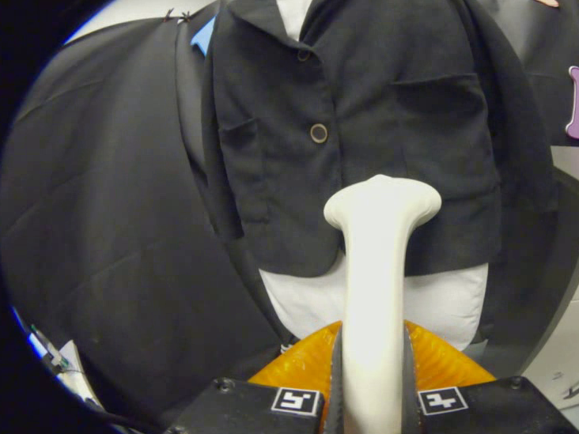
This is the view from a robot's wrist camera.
Question: what is distance of the white form at <448, 301> to the camera
Tell me briefly.
Answer: Maybe 23.5 cm.

Question: Quick sanity check: the jacket at <361, 107> more than 40 cm out from the camera?
Answer: No.

Question: From where this photo was taken, how far away is the spot at pixel <366, 366>? Answer in a sentence.
Answer: That's 8.8 cm.

Question: From this vantage point, how far off is the spot at pixel <387, 138>? Tell me briefly.
Answer: Close to 23.6 cm.

Question: How far is the white form at <448, 301> to the jacket at <361, 107>? Tell me briefly.
Answer: 26.9 cm or so.

Question: How much distance separates the camera from the spot at pixel <296, 100>? Answer in a sentence.
Answer: Its depth is about 27.1 cm.

Question: What's farther from the viewpoint: the spot at pixel <517, 389> or the spot at pixel <334, 88>? Answer in a sentence.
Answer: The spot at pixel <334, 88> lies farther out.

Question: What is the depth value of the spot at pixel <292, 256>? Tell me briefly.
Answer: Looks like 33.8 cm.

